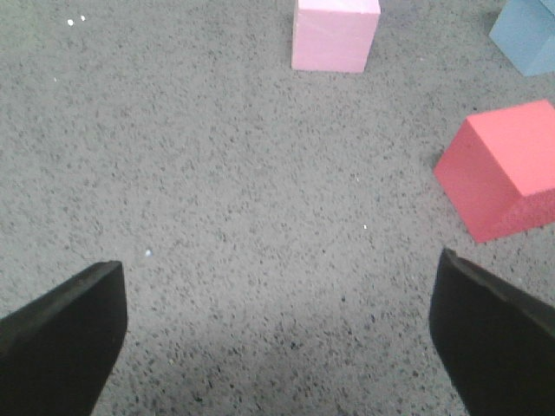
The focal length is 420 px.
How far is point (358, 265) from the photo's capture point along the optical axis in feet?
0.888

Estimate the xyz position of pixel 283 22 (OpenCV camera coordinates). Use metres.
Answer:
(0.005, -0.158, 0.406)

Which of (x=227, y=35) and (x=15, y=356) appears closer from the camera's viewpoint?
(x=15, y=356)

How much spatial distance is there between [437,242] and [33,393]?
0.852ft

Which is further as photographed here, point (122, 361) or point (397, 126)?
point (397, 126)

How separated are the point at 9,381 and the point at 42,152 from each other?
0.284m

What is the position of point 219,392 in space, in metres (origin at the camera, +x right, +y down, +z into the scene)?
(-0.031, 0.108, 0.226)

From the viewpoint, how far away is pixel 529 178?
0.242 metres

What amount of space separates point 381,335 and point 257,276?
0.080 m

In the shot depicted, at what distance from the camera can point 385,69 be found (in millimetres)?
376

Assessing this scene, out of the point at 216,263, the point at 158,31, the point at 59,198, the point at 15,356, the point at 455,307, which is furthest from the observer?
the point at 158,31

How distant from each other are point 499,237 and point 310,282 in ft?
0.430

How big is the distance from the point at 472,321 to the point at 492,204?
0.654 ft

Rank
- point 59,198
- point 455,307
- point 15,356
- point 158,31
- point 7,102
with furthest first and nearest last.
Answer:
point 158,31
point 7,102
point 59,198
point 455,307
point 15,356

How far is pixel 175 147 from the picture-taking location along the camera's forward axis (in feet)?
1.037

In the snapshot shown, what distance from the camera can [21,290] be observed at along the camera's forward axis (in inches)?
9.90

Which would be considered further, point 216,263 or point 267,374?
point 216,263

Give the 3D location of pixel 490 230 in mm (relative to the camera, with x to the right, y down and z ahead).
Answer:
(132, 26, 267)

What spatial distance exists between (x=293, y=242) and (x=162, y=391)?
0.372ft

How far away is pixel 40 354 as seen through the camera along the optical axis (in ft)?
0.219

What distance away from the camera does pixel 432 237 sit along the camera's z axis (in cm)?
28.4

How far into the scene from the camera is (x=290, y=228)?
28.3 cm

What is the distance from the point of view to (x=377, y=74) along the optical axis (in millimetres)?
372
